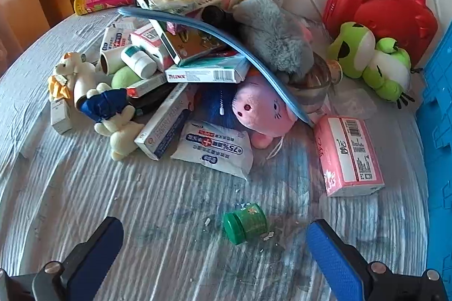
Question: Is the pink tissue pack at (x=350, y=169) closest to the right or left edge of the photo?
Answer: right

Question: Pushing the pink tissue pack from its right side in the image, would it travel toward the edge or the middle of the photo?
Answer: the middle

